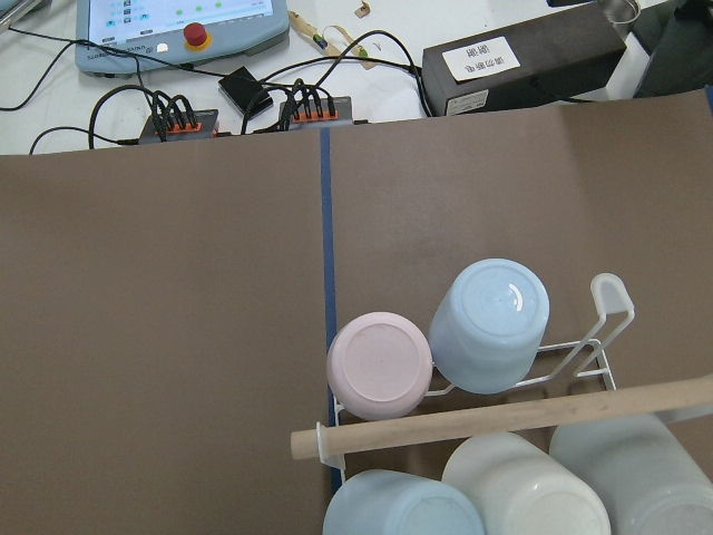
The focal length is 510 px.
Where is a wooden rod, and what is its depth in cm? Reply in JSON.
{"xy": [692, 392], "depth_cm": 26.1}
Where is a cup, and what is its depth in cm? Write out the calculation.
Position in the image: (488, 323)
Endpoints: (441, 301), (537, 349)
Apparent size = √((537 - 441)² + (349 - 301)²) = 107 px
Actual size ≈ 6.2 cm
Depth = focal length × actual size / apparent size = 510 × 6.2 / 107 = 29.6 cm
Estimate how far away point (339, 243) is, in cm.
49.5
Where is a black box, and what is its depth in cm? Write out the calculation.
Position in the image: (568, 50)
Endpoints: (427, 92), (621, 37)
Apparent size = √((621 - 427)² + (92 - 37)²) = 202 px
Actual size ≈ 23.5 cm
Depth = focal length × actual size / apparent size = 510 × 23.5 / 202 = 59.3 cm
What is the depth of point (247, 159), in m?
0.536
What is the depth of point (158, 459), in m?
0.431
